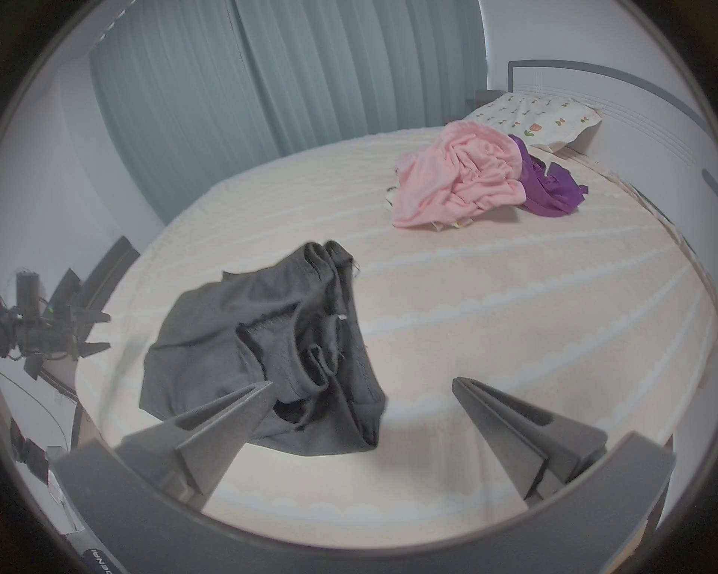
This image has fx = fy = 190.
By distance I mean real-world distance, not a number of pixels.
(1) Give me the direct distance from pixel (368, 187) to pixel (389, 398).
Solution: 15.8 inches
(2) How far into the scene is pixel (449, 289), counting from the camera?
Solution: 7.5 inches
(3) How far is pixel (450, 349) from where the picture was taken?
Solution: 6.0 inches
